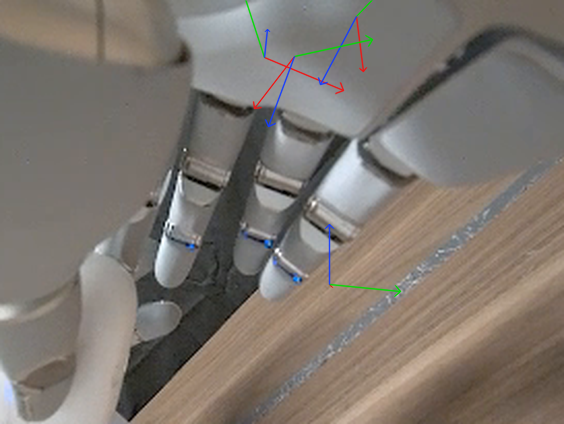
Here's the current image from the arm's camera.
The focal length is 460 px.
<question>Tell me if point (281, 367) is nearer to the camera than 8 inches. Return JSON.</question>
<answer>{"estimate": false}</answer>
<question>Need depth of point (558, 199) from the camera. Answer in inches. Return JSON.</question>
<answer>{"estimate_in": 12.5}</answer>
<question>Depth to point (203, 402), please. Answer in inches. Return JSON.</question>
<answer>{"estimate_in": 23.0}</answer>
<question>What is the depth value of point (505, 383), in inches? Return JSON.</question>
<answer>{"estimate_in": 10.3}</answer>
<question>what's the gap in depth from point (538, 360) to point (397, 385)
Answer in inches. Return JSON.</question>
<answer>{"estimate_in": 2.6}</answer>
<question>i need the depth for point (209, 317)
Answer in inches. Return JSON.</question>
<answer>{"estimate_in": 29.8}</answer>
